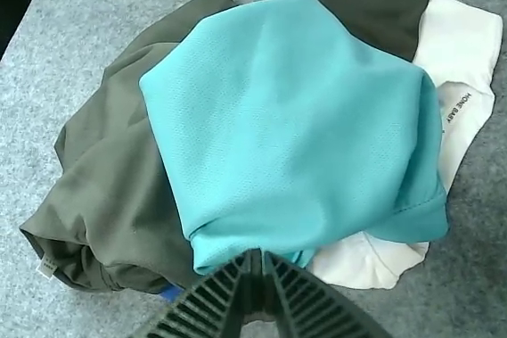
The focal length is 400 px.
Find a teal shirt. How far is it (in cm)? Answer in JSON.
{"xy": [298, 133], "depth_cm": 19.8}
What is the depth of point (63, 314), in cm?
31.1
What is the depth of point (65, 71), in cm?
38.7
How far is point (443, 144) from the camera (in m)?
0.276
